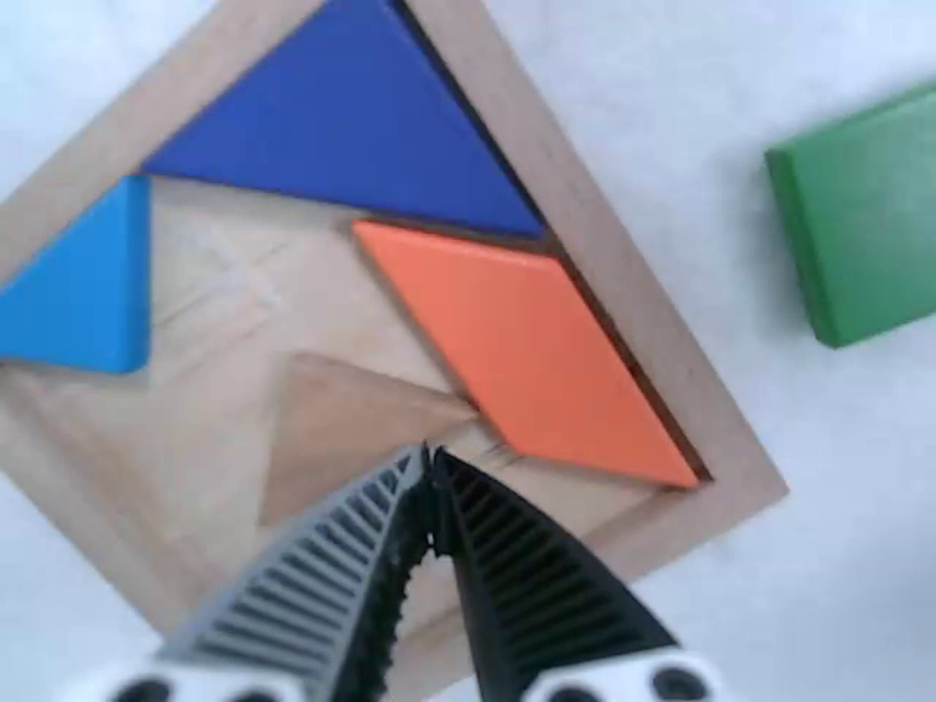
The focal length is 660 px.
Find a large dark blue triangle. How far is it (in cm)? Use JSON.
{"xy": [338, 132], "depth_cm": 10.3}
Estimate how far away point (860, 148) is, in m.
0.099
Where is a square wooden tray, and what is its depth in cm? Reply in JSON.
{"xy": [622, 280], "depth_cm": 10.7}
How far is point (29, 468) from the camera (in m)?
0.123
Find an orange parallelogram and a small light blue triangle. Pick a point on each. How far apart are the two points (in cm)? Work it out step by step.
Orange parallelogram: at (527, 344), depth ≈ 10.9 cm
Small light blue triangle: at (81, 285), depth ≈ 11.1 cm
Difference across the image ≈ 7.5 cm
Depth difference = 11.1 - 10.9 = 0.2 cm
Total distance = √(difference across the image² + depth difference²) = √(7.5² + 0.2²) = 7.5 cm
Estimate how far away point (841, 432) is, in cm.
12.0
